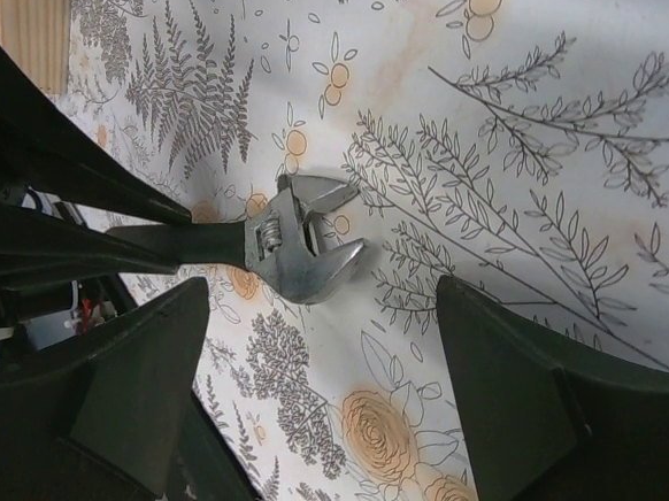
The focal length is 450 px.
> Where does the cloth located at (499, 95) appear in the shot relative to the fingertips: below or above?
above
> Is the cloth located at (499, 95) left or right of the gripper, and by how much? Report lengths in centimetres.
right 5.2 centimetres
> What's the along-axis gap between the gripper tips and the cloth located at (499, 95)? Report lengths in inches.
1.3 inches
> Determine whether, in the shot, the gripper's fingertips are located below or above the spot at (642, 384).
above
